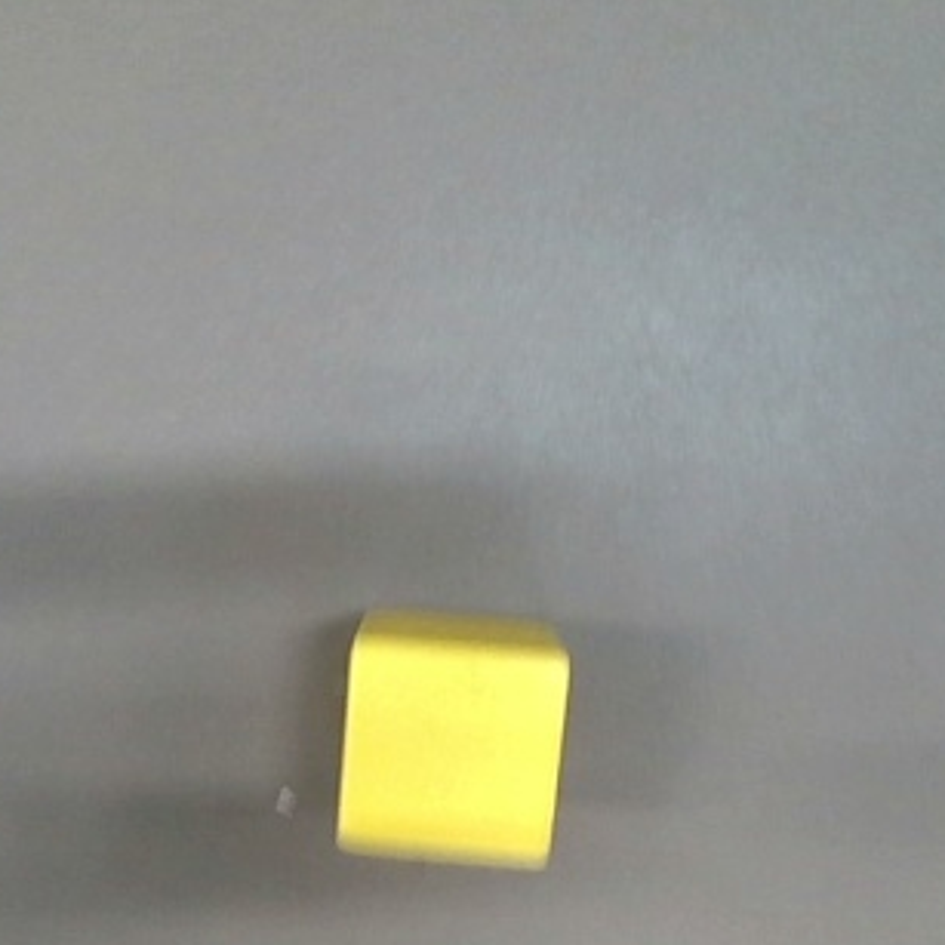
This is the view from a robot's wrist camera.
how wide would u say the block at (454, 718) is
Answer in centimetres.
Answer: roughly 5.0 centimetres
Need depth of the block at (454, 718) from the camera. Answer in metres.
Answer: The camera is 0.279 metres from the block at (454, 718).
